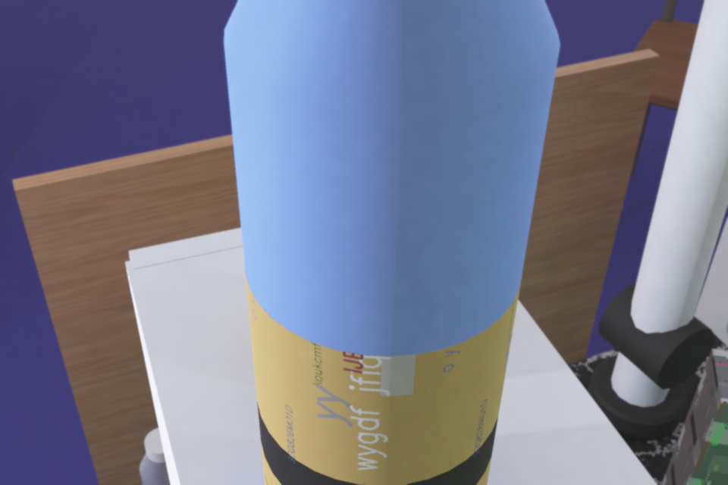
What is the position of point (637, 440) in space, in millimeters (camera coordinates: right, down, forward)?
(296, 215, 944)

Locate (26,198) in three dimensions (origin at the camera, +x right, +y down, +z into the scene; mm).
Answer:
(-328, -42, 847)

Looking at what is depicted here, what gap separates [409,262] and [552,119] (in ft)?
2.915

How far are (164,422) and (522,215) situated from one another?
0.816 ft

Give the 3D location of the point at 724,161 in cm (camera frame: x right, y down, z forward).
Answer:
(30.5, -6.9, 73.9)

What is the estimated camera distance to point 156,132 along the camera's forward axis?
8.616 ft

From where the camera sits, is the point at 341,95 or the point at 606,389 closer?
the point at 341,95

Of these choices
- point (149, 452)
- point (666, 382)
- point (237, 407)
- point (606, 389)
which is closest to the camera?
point (237, 407)

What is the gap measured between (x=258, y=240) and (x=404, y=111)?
67mm

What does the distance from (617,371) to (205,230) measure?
47.3cm

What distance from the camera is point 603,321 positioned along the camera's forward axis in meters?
0.922

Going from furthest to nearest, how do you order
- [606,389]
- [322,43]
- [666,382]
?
[606,389]
[666,382]
[322,43]

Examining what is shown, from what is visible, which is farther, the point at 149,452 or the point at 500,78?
the point at 149,452

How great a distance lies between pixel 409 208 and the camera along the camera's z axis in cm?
21.3

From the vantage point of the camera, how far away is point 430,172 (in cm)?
20.7

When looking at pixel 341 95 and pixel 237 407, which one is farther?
pixel 237 407

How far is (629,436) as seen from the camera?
943 mm

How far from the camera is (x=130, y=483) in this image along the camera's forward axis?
1.148m

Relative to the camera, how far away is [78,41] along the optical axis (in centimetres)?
309.6

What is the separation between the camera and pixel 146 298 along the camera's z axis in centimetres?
49.1

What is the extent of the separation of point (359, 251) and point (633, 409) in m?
0.793

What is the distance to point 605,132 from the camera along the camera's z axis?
1.122 meters

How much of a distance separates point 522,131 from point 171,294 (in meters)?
0.321
